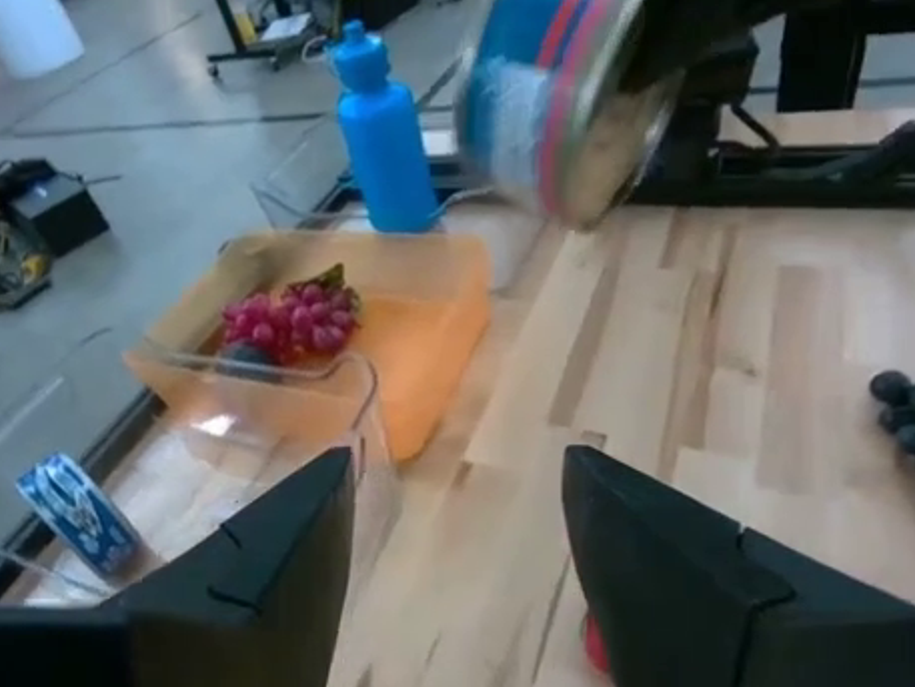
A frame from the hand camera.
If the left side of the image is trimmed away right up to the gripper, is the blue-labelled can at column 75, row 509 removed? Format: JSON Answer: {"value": "yes"}
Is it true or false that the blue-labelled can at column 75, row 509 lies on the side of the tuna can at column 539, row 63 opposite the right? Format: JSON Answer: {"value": "true"}
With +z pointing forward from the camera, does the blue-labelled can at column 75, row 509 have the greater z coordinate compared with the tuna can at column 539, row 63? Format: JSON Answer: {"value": "yes"}
